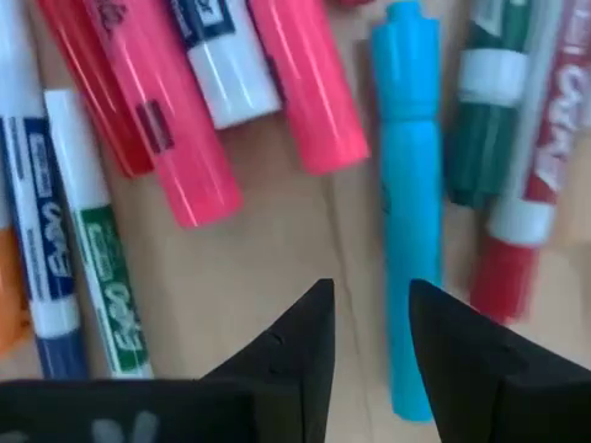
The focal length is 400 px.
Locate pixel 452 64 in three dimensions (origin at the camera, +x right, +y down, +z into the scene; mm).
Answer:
(46, -46, 112)

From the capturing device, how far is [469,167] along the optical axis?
10.4 cm

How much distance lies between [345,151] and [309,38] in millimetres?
28

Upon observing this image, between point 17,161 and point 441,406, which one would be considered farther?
point 17,161

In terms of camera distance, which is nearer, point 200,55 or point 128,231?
point 200,55

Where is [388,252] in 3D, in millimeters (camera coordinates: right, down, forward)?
(27, 9, 113)

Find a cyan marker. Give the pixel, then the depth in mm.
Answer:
[413, 211], 105 mm

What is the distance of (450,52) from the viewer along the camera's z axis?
0.111m

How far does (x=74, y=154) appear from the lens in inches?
4.20

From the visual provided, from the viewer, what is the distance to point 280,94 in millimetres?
100

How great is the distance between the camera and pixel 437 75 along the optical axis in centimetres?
9.8

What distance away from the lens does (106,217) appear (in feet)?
0.368

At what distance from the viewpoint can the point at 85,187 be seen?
0.109m

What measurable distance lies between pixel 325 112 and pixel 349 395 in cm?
9.6

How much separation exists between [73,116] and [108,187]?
21mm

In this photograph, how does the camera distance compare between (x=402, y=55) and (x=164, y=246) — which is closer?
(x=402, y=55)

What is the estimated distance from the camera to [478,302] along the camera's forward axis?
4.73 inches
